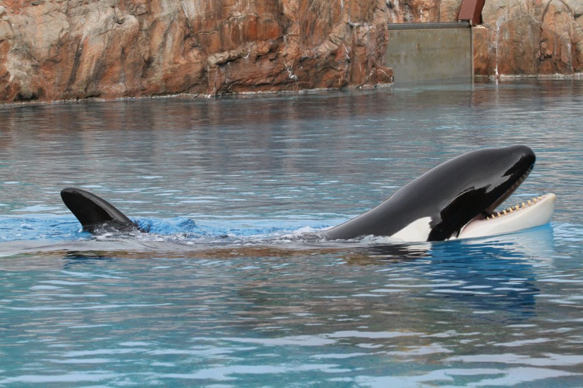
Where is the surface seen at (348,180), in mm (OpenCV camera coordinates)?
(605, -148, 19281)

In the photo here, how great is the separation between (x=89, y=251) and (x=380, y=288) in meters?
2.75

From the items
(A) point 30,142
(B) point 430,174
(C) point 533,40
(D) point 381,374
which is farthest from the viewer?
(C) point 533,40

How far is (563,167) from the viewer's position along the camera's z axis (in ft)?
65.5

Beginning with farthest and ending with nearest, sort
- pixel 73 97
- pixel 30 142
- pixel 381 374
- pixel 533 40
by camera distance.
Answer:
pixel 533 40 → pixel 73 97 → pixel 30 142 → pixel 381 374

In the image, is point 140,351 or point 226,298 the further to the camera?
point 226,298

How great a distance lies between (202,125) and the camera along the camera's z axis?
118 feet

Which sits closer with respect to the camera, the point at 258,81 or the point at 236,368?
the point at 236,368

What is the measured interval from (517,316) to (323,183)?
35.6ft

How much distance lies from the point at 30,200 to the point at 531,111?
21.8 m

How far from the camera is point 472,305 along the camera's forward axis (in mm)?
8609

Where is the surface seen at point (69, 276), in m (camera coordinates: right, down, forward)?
(-1.27, 0.47, 10.44)

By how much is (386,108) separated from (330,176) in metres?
21.8

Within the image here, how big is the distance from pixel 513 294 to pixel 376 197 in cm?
772

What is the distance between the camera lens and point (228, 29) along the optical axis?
61437 millimetres

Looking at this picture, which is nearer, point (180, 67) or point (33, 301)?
point (33, 301)

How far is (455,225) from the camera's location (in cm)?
1108

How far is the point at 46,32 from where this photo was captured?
57281 millimetres

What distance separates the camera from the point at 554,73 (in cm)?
7994

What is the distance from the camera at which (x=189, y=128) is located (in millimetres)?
34812

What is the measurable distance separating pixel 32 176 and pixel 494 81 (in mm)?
50923

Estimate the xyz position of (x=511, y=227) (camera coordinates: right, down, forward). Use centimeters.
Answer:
(135, 20, 1115)

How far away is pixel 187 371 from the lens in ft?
22.7
